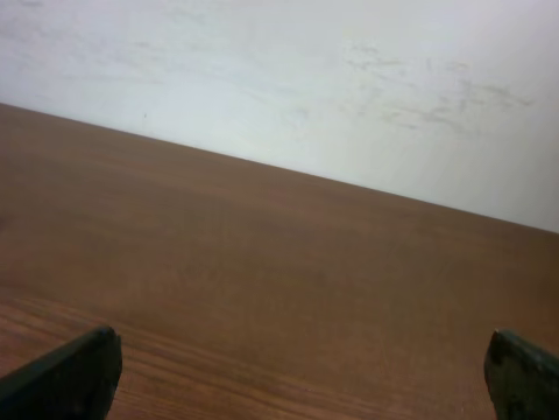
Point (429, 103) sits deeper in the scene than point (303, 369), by 24.2 cm.
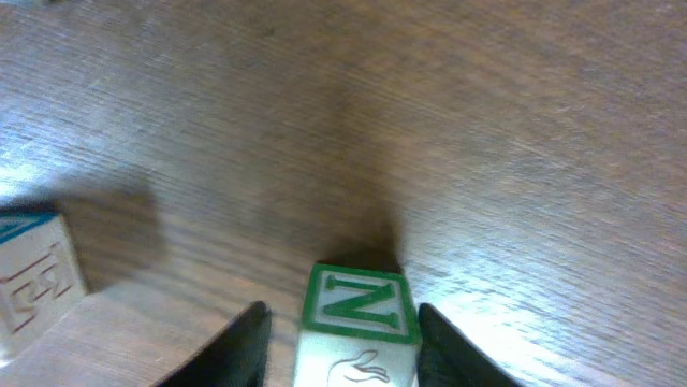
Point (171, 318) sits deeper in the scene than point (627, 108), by 2.8 cm.
